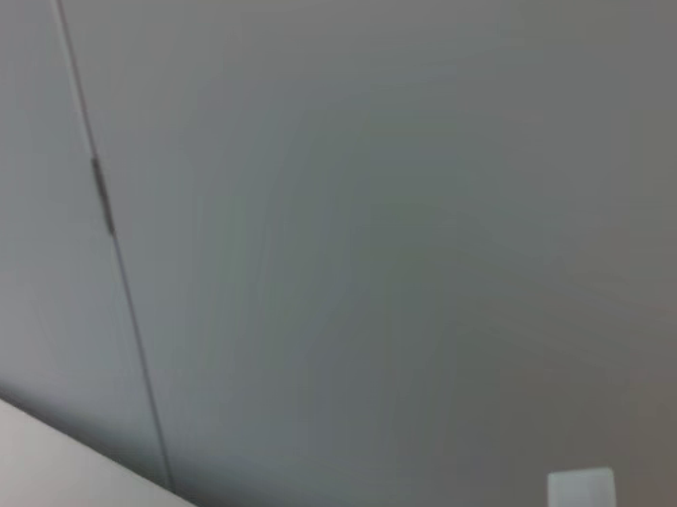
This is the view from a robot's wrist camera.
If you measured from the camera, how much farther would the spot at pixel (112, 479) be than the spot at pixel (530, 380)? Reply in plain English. by 0.191 meters
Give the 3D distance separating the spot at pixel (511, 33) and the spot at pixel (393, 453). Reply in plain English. Somewhere around 0.218 meters.
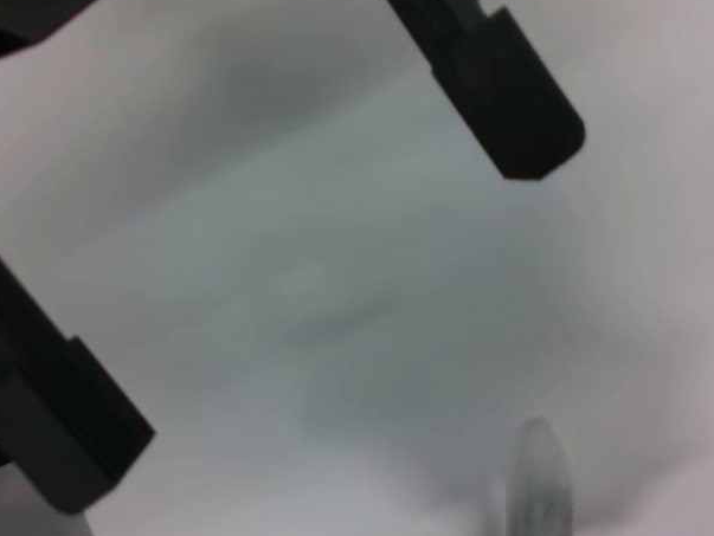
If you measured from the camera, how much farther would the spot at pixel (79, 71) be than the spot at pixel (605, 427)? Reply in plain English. by 0.031 meters
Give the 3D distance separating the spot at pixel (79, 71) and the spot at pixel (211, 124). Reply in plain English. Somewhere around 0.046 meters.
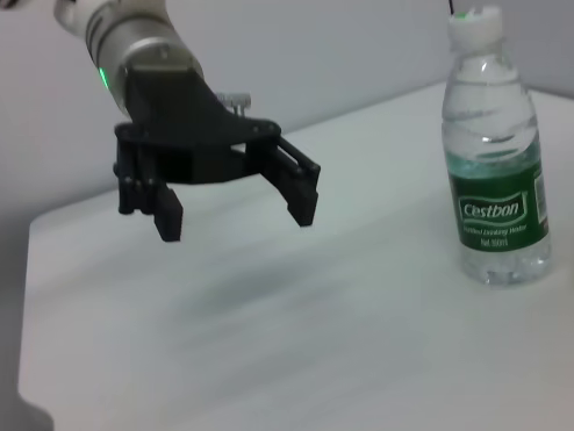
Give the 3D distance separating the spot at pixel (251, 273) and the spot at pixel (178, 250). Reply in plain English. Somewhere around 0.106 meters.
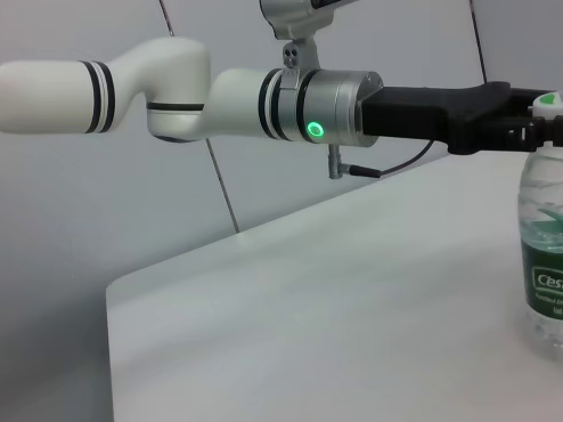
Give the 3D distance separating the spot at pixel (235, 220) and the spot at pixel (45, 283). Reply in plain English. Somewhere around 0.261 meters.
